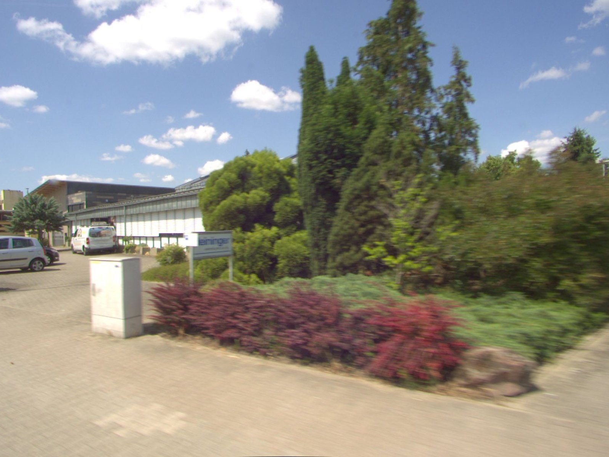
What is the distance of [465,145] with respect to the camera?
38.6 ft

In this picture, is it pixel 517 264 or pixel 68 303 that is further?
pixel 68 303

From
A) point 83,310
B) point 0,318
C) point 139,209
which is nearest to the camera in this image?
point 0,318

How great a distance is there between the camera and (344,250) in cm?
845

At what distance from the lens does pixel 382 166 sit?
7031 millimetres

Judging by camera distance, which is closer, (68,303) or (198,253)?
(198,253)

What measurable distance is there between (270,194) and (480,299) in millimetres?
5755

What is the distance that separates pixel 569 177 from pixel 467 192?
68.8 inches

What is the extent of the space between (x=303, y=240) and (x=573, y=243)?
5.45m

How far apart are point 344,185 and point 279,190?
2609mm

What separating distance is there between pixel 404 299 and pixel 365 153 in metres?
3.01

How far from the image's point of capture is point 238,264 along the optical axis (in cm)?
925

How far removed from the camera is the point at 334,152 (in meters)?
7.90

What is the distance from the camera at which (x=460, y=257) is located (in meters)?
5.84

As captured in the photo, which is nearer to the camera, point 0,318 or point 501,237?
point 501,237

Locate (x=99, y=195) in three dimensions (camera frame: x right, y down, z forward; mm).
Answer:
(-28421, -4426, 50445)

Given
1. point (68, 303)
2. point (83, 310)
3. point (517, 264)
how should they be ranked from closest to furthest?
point (517, 264) → point (83, 310) → point (68, 303)

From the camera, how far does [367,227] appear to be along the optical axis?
23.8 ft

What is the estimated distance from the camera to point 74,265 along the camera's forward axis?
17.3 metres

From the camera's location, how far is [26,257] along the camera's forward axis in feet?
49.1

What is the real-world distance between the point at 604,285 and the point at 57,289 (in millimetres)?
12203

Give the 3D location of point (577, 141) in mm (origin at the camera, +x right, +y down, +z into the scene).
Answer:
(32536, -10004, 46789)

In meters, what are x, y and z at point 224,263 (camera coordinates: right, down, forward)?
(-2.07, 0.86, 9.47)
